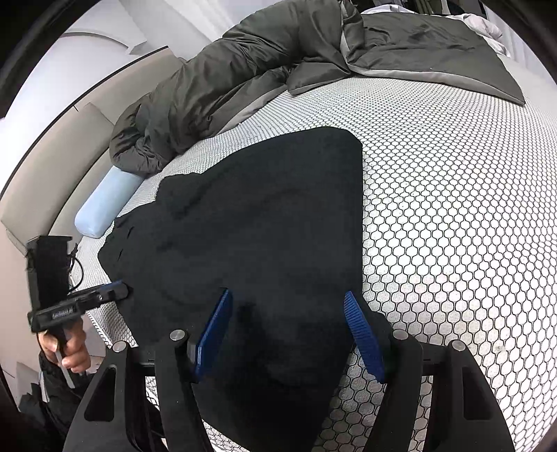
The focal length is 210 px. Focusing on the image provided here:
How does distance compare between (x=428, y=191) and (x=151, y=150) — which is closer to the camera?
(x=428, y=191)

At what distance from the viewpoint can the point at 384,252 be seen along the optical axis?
0.175 meters

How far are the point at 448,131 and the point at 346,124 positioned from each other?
0.180 m

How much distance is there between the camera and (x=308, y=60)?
54.2 centimetres

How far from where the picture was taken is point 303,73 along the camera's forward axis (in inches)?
21.34

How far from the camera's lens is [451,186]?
0.175 meters

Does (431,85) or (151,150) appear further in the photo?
(151,150)

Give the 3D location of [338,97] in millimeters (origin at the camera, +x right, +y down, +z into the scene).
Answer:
(128, -340, 428)

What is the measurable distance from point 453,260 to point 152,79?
2247mm

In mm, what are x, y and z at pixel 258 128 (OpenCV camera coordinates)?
(-71, -286, 507)

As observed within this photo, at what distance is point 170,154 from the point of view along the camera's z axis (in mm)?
693

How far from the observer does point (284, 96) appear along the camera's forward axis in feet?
1.970

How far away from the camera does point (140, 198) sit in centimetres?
65.1

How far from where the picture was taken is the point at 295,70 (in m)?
0.570

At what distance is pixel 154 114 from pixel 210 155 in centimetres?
32.0

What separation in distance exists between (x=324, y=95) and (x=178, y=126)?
0.484 metres

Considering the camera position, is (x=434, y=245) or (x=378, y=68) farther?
(x=378, y=68)
